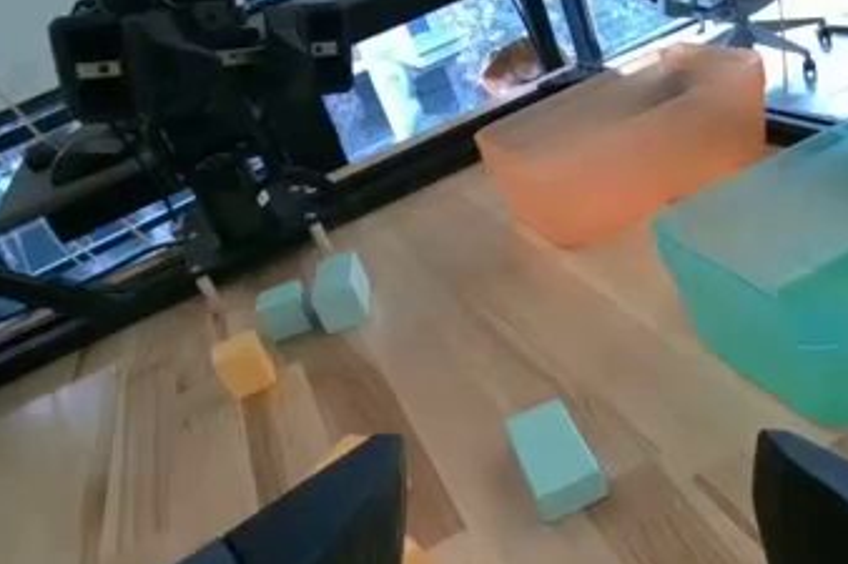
TCP lateral offset to the teal rectangular plastic bin at pixel (x=824, y=312) - 10.4 cm right
fingertip plane to the teal rectangular plastic bin at pixel (x=824, y=312) - 18.6 cm
the orange rectangular plastic bin at pixel (x=628, y=144) side relative to gripper (left/right) - right
tool tip to the orange rectangular plastic bin at pixel (x=628, y=144) along axis - 43.6 cm
